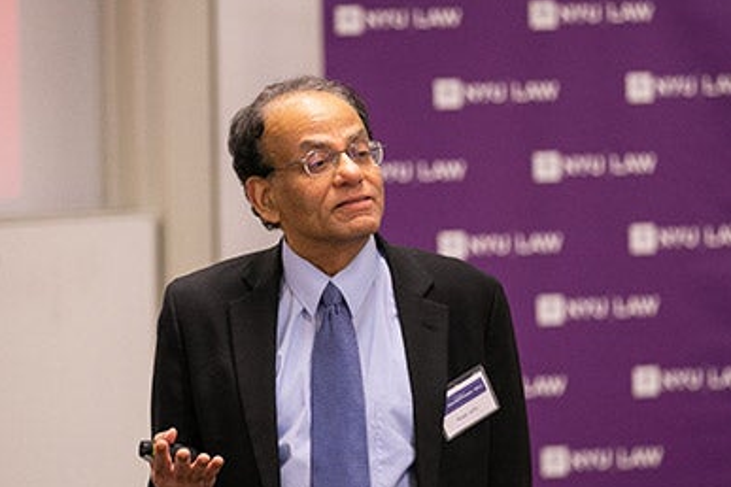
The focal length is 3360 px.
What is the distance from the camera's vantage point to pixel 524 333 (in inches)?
330

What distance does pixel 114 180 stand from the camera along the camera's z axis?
8595 mm

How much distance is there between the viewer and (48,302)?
8.22 metres

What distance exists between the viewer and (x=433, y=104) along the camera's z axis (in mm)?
8256

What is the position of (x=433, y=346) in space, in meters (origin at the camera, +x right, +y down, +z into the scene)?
(0.10, 0.15, 5.00)

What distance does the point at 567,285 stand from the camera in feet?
27.5

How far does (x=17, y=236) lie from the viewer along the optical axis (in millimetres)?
8183

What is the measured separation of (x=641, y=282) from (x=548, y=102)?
1.69 ft

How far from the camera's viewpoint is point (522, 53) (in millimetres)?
8322

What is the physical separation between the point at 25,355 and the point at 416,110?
1.13 m

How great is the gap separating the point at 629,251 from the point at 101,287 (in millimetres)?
1327

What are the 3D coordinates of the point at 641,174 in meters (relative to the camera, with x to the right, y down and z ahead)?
(0.69, -0.17, 8.41)

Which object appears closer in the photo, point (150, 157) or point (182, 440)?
point (182, 440)

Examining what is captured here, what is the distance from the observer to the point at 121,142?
859 centimetres

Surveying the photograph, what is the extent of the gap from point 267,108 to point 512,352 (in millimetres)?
537

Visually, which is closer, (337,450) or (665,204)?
(337,450)

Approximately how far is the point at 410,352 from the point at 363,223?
0.21 metres

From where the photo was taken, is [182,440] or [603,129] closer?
[182,440]

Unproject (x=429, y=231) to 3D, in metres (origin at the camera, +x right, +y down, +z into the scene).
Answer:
(0.16, -0.03, 8.29)

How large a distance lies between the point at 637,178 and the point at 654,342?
0.42m

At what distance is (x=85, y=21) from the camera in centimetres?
863
